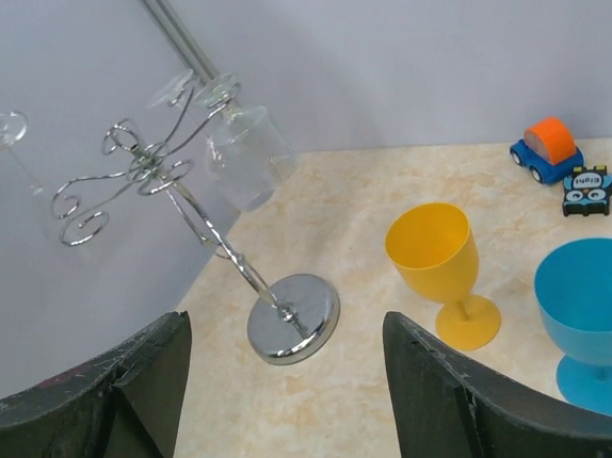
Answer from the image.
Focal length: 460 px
Input: Which way, and how far, should the hand shift sideways to be centered on the yellow goblet at pixel 432,250? I need it in inches. A rough figure will do.
Output: Right 6 inches
Input: sideways offset the blue goblet at pixel 598,277 vs gripper
I need it in inches. A rough figure will do.
Output: Right 10 inches
Input: How far forward, along the gripper's axis, is the yellow goblet at pixel 432,250 from the tips of the jaws? I need it in inches. A rough figure will do.
Output: ~9 inches
